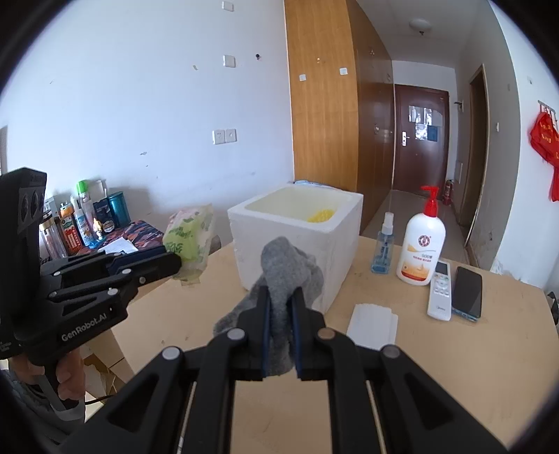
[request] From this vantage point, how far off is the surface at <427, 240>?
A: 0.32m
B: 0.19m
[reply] A
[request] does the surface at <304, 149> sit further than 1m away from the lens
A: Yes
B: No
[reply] A
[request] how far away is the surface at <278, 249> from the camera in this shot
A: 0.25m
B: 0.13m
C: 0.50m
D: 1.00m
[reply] B
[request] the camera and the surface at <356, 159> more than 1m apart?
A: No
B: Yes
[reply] B
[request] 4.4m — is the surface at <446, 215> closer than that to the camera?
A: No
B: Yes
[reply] B
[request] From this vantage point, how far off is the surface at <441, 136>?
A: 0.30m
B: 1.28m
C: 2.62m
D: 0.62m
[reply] C
